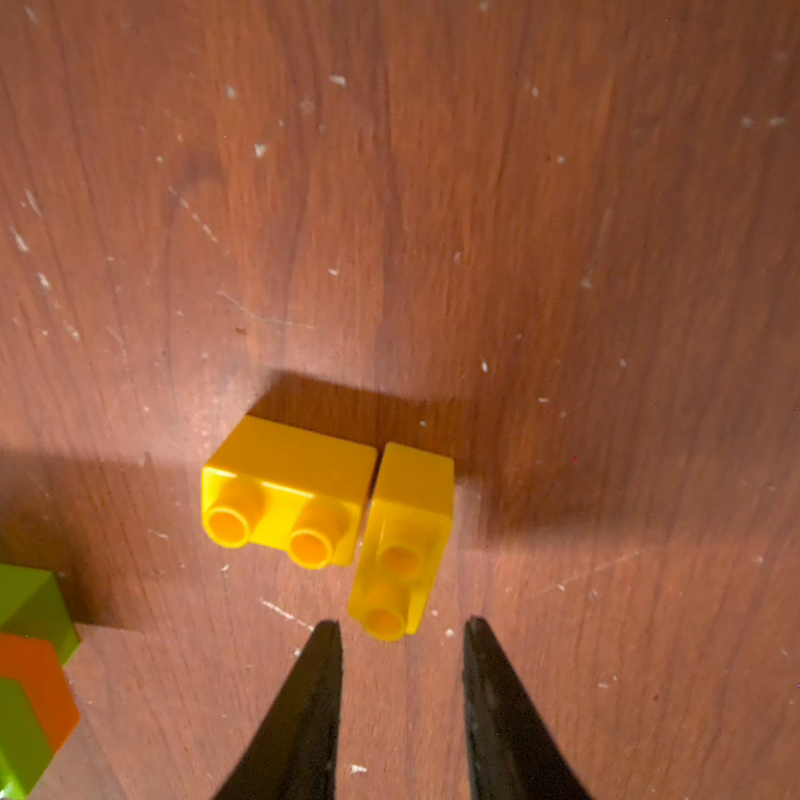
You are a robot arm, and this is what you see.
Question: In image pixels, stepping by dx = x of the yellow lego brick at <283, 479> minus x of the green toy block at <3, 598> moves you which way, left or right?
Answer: right

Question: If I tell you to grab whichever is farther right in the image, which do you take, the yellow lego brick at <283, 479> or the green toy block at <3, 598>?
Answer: the yellow lego brick

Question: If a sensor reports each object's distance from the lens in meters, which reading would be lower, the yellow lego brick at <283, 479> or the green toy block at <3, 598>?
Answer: the yellow lego brick

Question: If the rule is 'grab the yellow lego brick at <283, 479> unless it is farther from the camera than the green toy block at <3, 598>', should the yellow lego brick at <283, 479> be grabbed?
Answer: yes

